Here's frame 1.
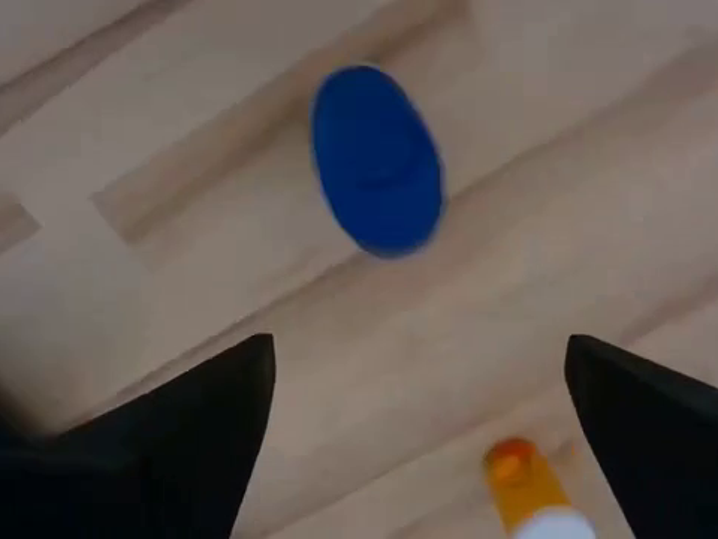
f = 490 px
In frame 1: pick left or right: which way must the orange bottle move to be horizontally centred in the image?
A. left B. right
A.
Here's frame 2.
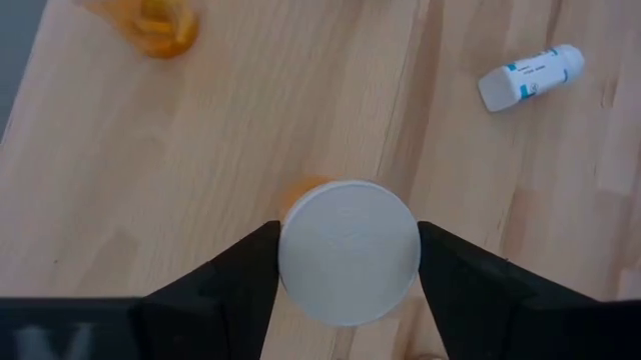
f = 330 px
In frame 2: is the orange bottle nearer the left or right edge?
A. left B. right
A.
